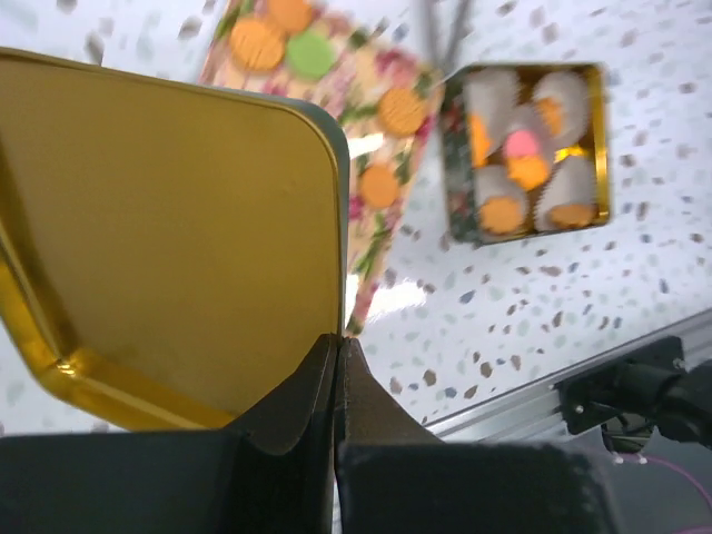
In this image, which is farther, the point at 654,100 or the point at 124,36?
the point at 654,100

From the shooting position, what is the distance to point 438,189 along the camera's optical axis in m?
0.455

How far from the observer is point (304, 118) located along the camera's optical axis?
0.106 metres

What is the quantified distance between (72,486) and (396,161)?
0.425 m

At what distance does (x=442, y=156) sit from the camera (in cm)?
45.0

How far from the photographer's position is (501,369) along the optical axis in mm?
498

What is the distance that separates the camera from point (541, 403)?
518 millimetres

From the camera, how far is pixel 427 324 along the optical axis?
464mm

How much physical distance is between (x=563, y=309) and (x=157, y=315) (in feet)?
1.549

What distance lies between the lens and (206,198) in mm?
136

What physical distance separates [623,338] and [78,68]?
61.6cm

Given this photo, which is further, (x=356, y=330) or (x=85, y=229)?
(x=356, y=330)

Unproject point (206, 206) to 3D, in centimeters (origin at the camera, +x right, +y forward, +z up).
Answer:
(-5.0, 13.8, 2.1)

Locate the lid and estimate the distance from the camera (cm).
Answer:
[168,223], 14.9 cm

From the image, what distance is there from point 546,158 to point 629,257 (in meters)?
0.191

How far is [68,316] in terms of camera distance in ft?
0.671

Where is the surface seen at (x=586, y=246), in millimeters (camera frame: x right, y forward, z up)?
(271, 522, 29)

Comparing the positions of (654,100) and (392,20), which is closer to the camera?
(392,20)
